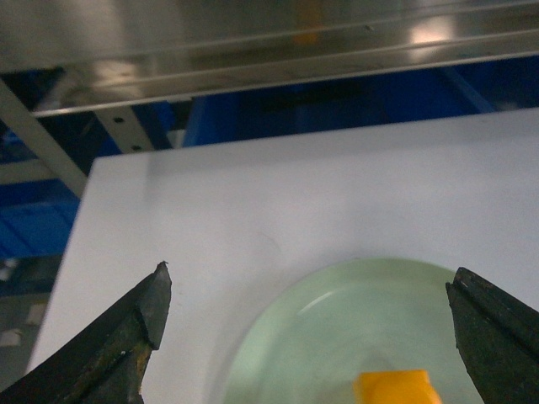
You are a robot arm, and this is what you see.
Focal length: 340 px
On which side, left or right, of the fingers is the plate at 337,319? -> Right
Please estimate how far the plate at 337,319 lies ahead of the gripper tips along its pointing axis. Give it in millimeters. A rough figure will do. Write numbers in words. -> Sixty-seven millimetres
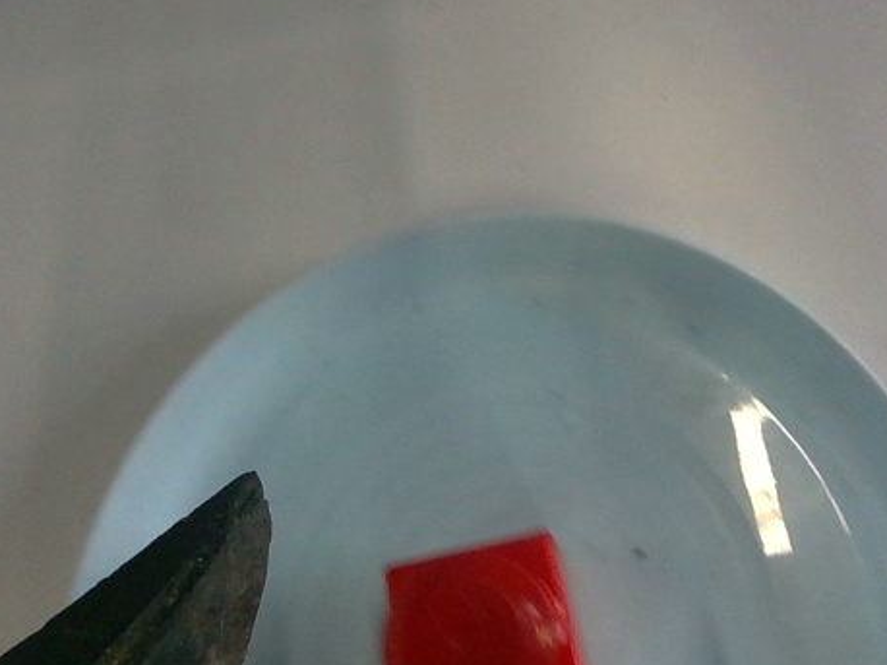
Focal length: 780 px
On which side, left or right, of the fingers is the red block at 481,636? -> Left
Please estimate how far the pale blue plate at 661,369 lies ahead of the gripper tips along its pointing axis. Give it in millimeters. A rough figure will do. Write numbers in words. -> Eighty millimetres
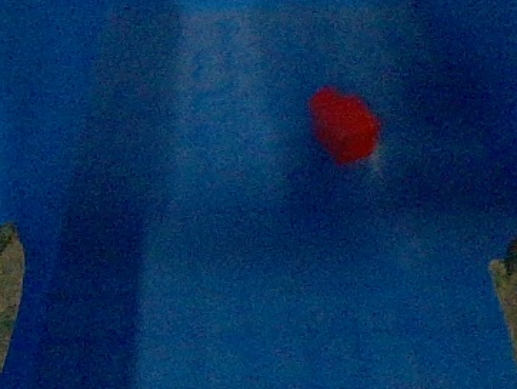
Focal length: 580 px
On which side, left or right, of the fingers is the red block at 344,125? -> Right
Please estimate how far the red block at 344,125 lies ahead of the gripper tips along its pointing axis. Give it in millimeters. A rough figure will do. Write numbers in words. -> Two hundred eighty-seven millimetres
